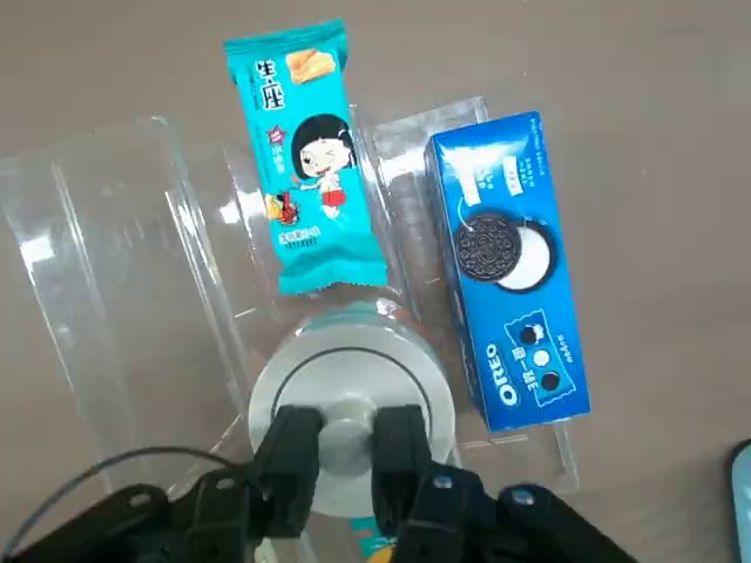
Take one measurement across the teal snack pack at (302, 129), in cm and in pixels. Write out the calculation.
Physical size ≈ 11.8 cm
Edge pixels: (283, 32), (332, 283)
Apparent size = √((332 - 283)² + (283 - 32)²) = 256 px
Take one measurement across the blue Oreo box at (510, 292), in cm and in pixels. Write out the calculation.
Physical size ≈ 17.3 cm
Edge pixels: (478, 124), (535, 423)
Apparent size = √((535 - 478)² + (423 - 124)²) = 304 px
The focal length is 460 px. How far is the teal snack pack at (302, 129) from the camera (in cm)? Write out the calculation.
Depth = focal length × physical size / apparent size = 460 × 11.8 / 256 = 21.2 cm
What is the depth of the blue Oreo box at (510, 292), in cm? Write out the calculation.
Depth = focal length × physical size / apparent size = 460 × 17.3 / 304 = 26.2 cm
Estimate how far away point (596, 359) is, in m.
0.347
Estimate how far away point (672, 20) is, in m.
0.321
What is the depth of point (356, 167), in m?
0.207
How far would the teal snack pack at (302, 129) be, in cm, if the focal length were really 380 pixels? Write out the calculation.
Depth = focal length × physical size / apparent size = 380 × 11.8 / 256 = 17.5 cm
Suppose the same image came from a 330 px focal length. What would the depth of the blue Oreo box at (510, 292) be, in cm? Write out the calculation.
Depth = focal length × physical size / apparent size = 330 × 17.3 / 304 = 18.8 cm
